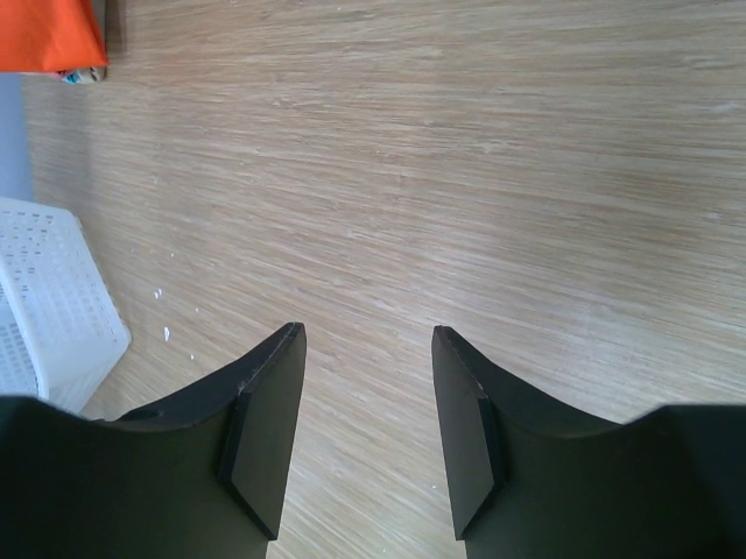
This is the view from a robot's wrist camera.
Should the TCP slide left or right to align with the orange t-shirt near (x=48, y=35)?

Left.

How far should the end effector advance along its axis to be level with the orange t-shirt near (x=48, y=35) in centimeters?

Roughly 34.1 centimetres.

